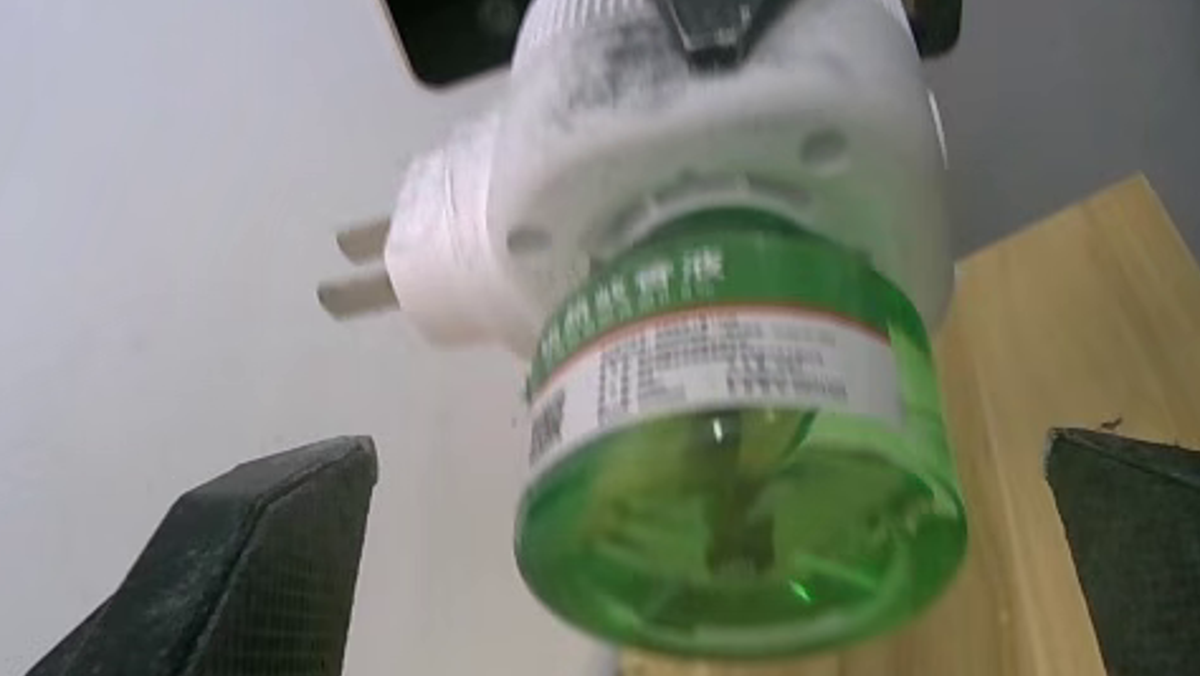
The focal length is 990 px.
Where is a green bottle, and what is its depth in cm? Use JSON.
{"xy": [715, 393], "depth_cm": 8.4}
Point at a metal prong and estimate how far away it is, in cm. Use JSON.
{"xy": [348, 297], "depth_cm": 14.2}
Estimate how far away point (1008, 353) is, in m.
0.469
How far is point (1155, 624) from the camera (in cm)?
8.4
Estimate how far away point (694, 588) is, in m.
0.098
